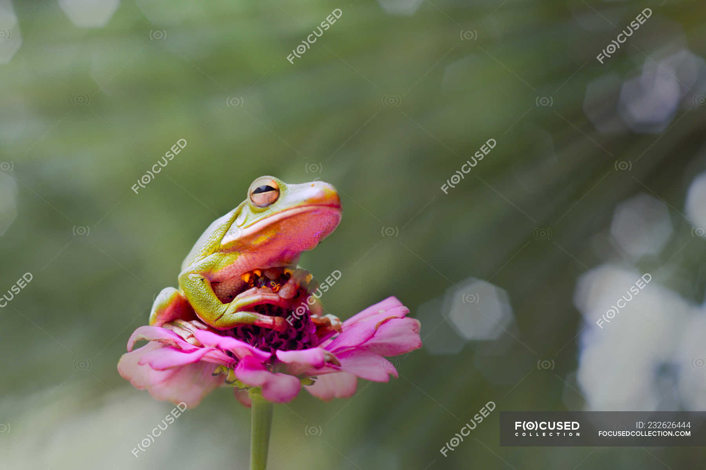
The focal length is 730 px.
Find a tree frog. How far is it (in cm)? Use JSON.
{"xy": [250, 252], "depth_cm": 15.0}
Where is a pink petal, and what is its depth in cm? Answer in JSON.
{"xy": [169, 378], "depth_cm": 14.4}
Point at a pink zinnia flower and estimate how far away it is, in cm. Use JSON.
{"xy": [270, 356], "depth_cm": 14.1}
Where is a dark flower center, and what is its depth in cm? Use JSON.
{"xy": [295, 321], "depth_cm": 15.4}
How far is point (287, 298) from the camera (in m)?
0.147
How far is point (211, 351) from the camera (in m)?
0.136
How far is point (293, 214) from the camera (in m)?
0.144
